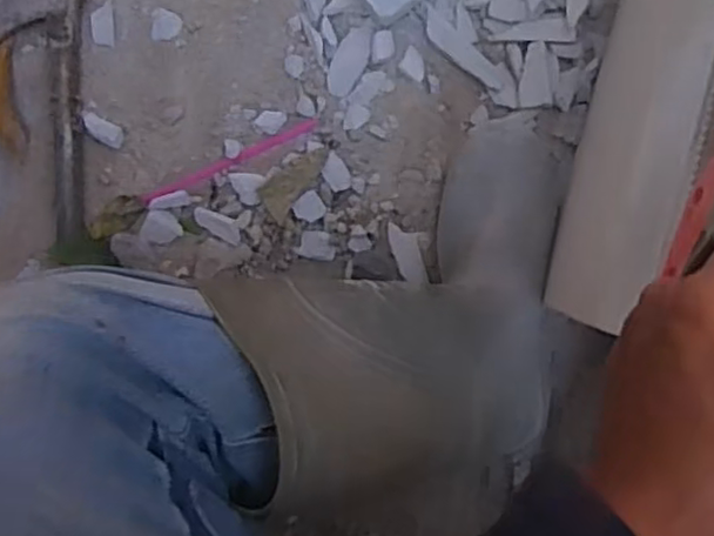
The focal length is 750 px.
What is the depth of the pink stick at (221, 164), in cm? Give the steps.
Opposite edges: (142, 203), (318, 122)
True size ≈ 17.9 cm
Size in the image = sqrt((318 - 142)^2 + (203 - 122)^2) = 194 px
Distance = focal length * true size / size in the image = 750 * 17.9 / 194 = 69.2 cm
